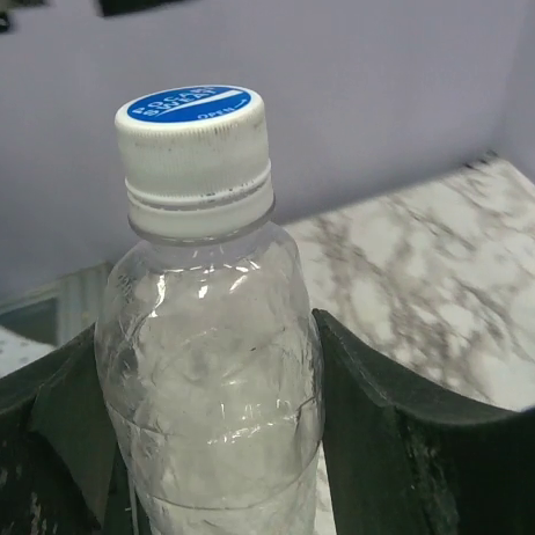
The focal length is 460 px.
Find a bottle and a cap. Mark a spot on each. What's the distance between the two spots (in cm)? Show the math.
Bottle: at (206, 337), depth ≈ 9.3 cm
Cap: at (193, 147), depth ≈ 7.8 cm
Difference in the image plane ≈ 3.5 cm
Depth difference = 9.3 − 7.8 = 1.5 cm
Straight-line distance = √(difference in the image plane² + depth difference²) = √(3.5² + 1.5²) = 3.8 cm
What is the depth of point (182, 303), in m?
0.092
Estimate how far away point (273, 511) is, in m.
0.109
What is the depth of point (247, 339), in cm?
9.5
